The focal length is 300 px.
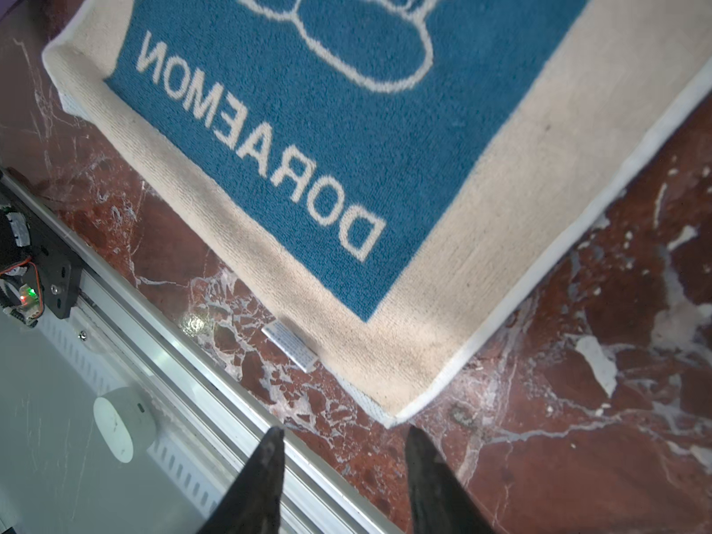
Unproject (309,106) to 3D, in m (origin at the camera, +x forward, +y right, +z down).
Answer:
(0.168, -0.026, -0.084)

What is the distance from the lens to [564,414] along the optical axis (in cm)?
15.2

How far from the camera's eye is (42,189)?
0.963 ft

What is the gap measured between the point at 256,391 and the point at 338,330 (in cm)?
9.3

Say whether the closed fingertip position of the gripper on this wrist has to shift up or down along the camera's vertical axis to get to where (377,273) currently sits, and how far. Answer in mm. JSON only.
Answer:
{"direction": "up", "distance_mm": 47}

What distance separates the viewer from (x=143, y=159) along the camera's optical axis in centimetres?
21.0

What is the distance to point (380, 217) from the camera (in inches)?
6.49

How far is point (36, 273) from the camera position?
11.71 inches

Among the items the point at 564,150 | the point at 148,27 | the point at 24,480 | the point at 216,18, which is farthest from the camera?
the point at 24,480

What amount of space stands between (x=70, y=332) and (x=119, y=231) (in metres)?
0.137

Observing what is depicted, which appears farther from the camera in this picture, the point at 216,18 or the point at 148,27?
the point at 148,27

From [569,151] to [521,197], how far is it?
2.4 centimetres

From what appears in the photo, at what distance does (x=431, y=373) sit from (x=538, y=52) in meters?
0.146

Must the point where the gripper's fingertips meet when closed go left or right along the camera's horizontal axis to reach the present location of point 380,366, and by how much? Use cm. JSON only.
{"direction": "right", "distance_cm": 1.9}

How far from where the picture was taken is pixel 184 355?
0.246 m

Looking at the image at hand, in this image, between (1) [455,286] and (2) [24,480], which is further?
(2) [24,480]

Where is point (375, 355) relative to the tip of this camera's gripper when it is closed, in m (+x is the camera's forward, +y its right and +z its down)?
(0.079, 0.016, -0.003)

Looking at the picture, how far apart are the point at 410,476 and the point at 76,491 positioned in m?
0.480

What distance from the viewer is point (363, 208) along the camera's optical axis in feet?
0.547

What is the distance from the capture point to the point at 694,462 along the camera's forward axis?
0.136 metres

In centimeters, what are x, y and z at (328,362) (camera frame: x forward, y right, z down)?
(18.5, -1.8, 5.6)

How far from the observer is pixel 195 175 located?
0.667 ft

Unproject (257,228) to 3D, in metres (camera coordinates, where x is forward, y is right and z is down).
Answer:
(0.192, -0.064, -0.023)

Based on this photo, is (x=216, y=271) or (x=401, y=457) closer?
(x=401, y=457)

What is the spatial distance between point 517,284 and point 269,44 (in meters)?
0.182

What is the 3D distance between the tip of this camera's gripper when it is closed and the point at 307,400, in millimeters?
122

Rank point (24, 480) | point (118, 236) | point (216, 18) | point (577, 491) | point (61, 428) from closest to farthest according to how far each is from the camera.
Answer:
point (577, 491) → point (216, 18) → point (118, 236) → point (61, 428) → point (24, 480)
